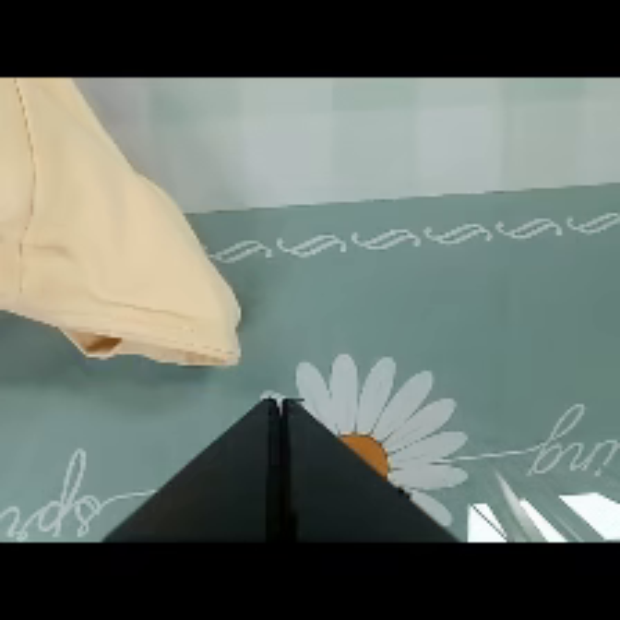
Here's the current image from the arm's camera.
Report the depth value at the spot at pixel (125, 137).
27.6 cm
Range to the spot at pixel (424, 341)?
31.6 cm
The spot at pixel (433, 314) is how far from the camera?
31.4 cm
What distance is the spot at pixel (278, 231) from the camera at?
29.5 cm
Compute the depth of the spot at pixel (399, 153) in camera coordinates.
29.4 cm
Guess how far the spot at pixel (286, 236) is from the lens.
29.6 cm
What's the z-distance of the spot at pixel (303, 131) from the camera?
28.6 cm
